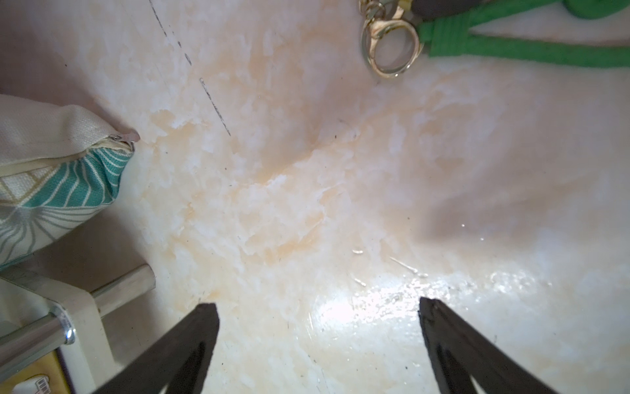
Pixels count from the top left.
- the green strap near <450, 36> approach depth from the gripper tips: 5.0 centimetres
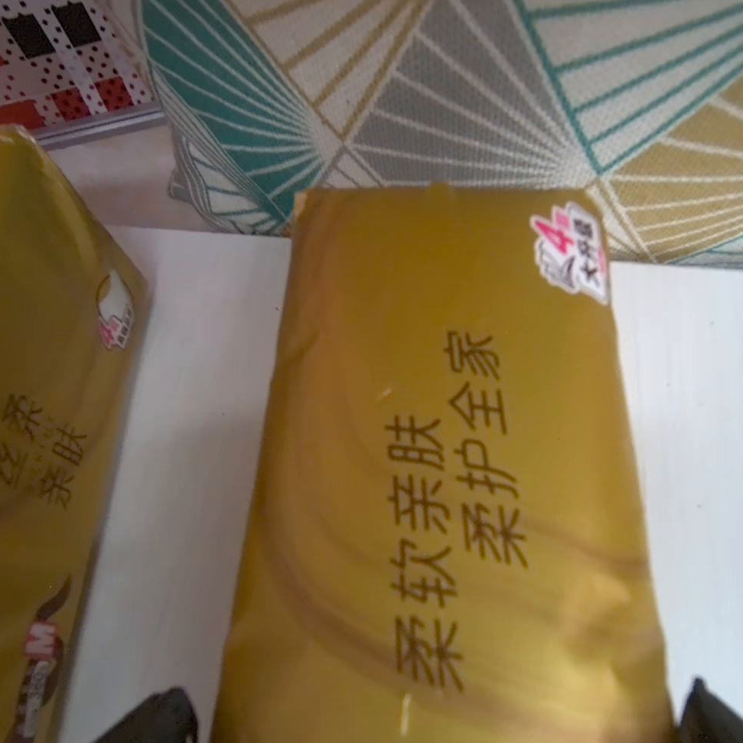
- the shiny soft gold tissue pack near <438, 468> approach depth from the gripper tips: 1.3 centimetres
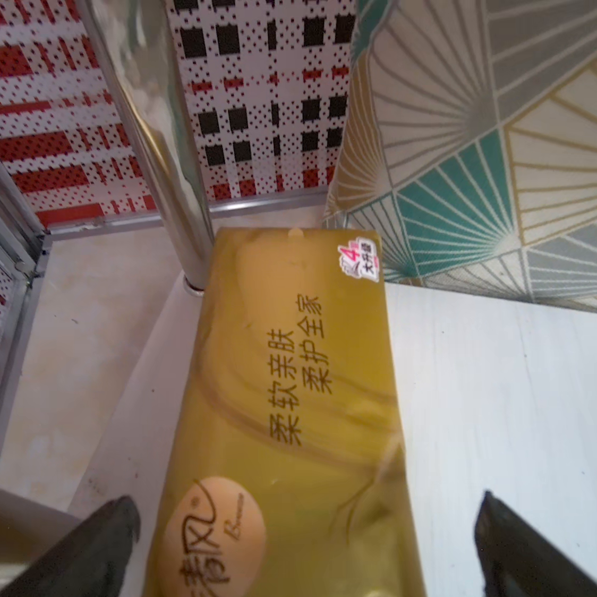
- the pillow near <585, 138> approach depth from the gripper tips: 10.2 centimetres
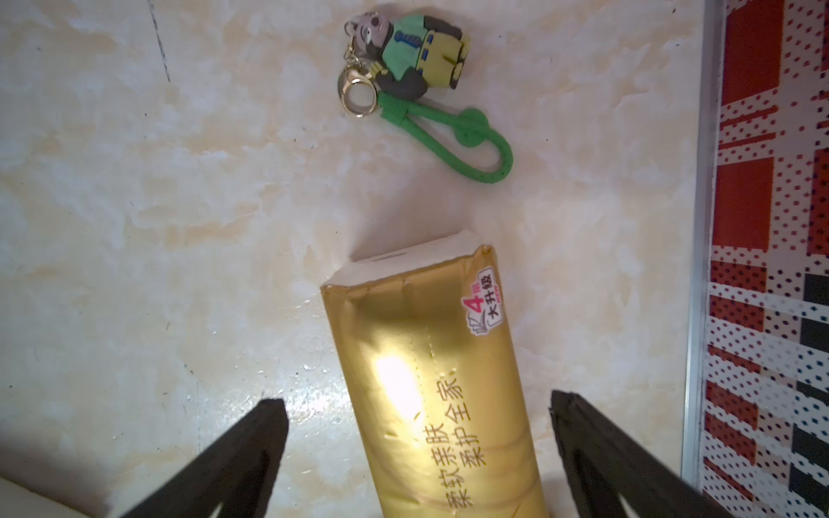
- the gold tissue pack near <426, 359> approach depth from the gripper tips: 3.1 centimetres
